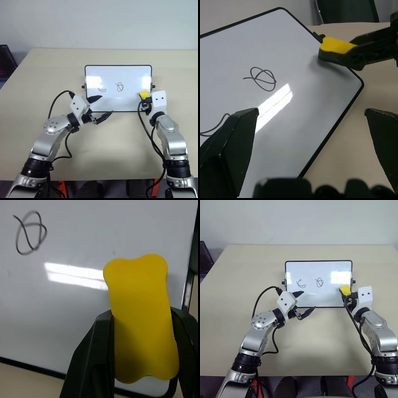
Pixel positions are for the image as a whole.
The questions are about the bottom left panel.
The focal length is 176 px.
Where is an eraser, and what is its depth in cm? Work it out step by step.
Location: (141, 319)
Edges: (134, 258), (147, 376)
Size in the image = sqrt((147 - 134)^2 + (376 - 258)^2) = 119 px
True size ≈ 6.2 cm
Depth = focal length * true size / size in the image = 176 * 6.2 / 119 = 9.2 cm
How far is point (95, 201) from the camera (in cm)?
14.7
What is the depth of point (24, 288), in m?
0.147
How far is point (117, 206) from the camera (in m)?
0.144
